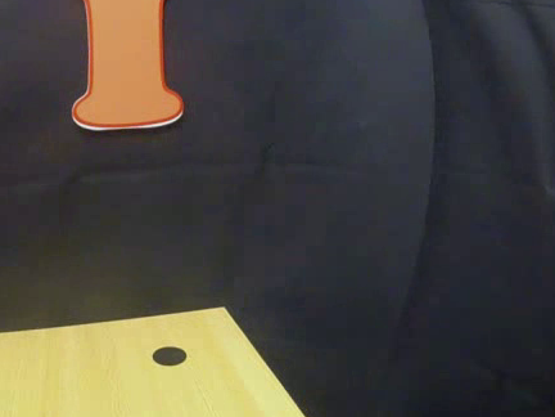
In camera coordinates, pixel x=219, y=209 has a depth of 681 millimeters.
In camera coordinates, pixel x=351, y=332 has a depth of 835 millimeters.
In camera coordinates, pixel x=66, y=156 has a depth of 535 millimeters.
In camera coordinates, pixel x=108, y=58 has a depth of 521 millimeters.
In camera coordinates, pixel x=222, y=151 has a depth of 647 millimeters.
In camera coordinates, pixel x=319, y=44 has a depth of 659 millimeters.
